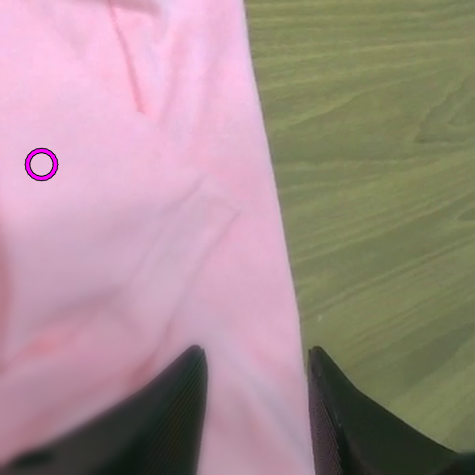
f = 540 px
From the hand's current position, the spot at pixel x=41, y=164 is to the left.
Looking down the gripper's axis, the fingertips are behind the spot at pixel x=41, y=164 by 92 mm.
